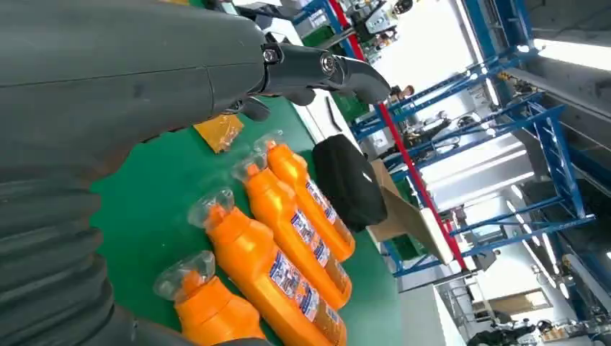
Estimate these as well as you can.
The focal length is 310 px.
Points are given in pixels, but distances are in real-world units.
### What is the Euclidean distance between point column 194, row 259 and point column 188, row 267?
Around 0.010 metres.

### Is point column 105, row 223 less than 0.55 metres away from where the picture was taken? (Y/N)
Y

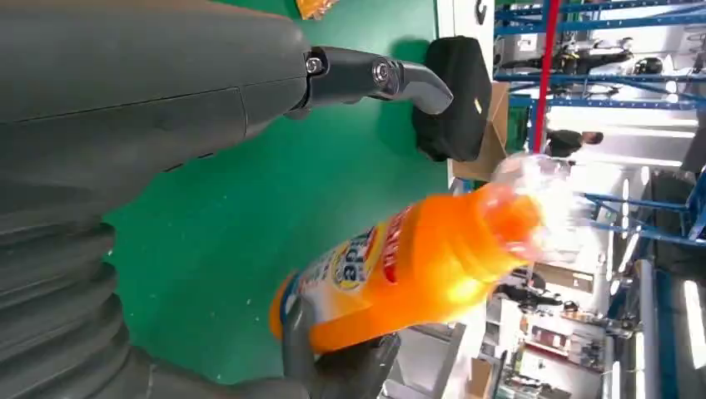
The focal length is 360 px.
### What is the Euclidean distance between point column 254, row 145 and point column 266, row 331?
Around 0.222 metres.

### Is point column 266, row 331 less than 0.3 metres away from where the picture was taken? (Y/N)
N

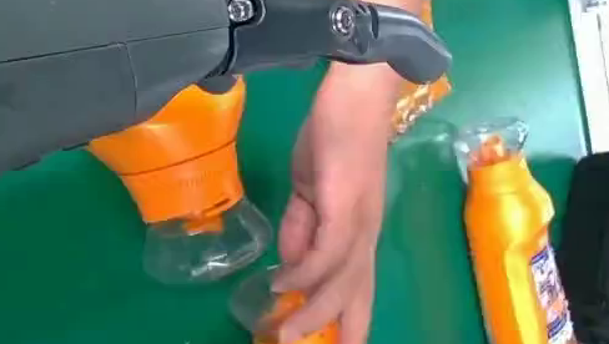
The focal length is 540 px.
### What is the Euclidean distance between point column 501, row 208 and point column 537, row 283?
Around 0.072 metres.

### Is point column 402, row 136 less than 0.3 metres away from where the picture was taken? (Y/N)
N

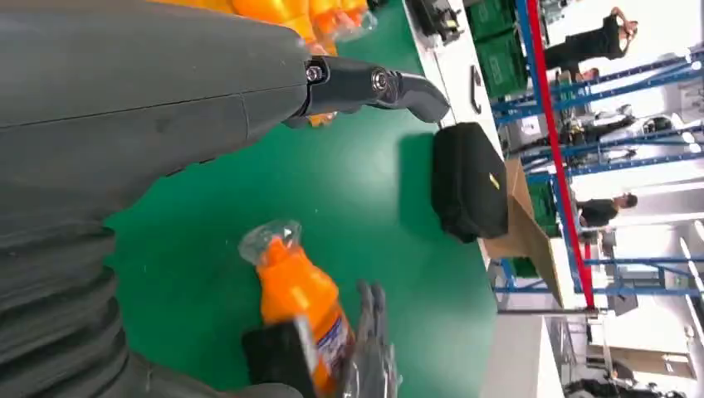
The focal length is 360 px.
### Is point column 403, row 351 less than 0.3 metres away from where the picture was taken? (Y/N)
N

